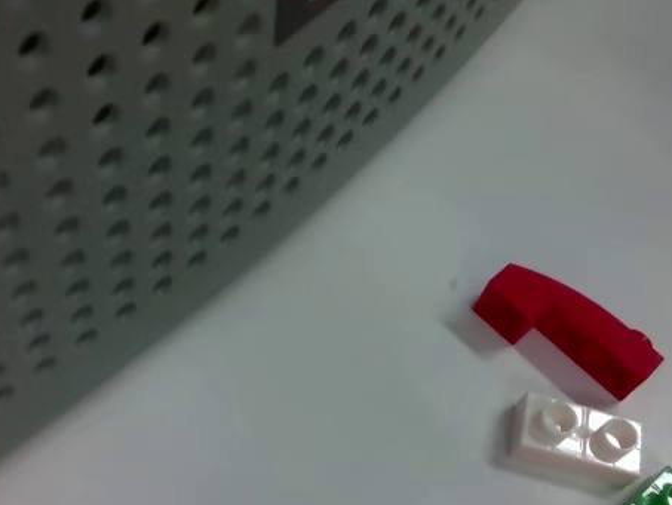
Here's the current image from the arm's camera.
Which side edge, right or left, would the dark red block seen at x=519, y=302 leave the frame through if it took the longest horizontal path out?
left
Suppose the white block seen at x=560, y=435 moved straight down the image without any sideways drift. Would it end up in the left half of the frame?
no
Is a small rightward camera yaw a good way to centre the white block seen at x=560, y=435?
yes
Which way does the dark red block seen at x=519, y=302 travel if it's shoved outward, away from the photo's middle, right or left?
right
